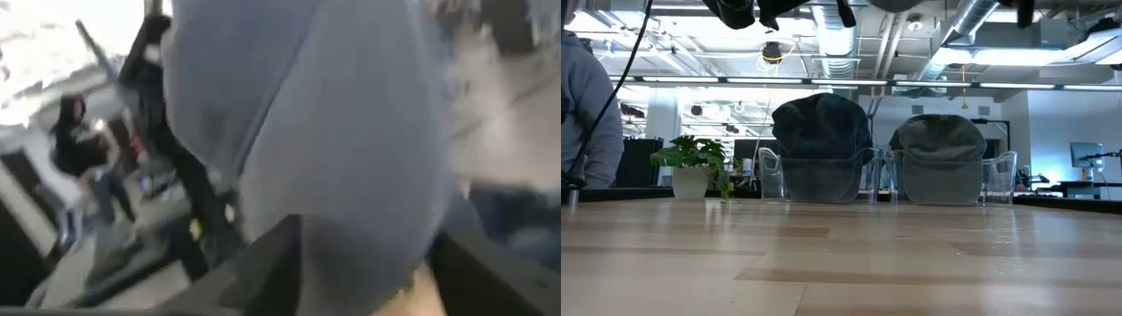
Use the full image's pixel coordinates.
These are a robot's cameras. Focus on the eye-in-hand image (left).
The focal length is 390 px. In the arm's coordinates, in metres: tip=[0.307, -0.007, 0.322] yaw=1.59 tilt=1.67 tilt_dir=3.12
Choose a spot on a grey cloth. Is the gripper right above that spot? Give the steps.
Grey cloth: pixel (328, 149)
Spot straight below the gripper: (369, 229)
Error right in the image ≈ -0.003 m
Error up in the image ≈ 0.001 m
Image right, in the arm's axes = (cos(yaw), sin(yaw)) = (cos(1.59), sin(1.59)) = (-0.019, 1.000)
Image up, in the arm's axes = (-sin(yaw), cos(yaw)) = (-1.000, -0.019)
Move = error right × image right + error up × image up = -0.003 × (-0.019, 1.000) + 0.001 × (-1.000, -0.019) = (-0.001, -0.003) m
New position = tip + move = (0.307, -0.007) + (-0.001, -0.003) = (0.306, -0.010) m
Distance to move = √((-0.001)² + (-0.003)²) = 0.003 m
Lined up (within 0.02 m)? 0.003 < 0.02, so yes
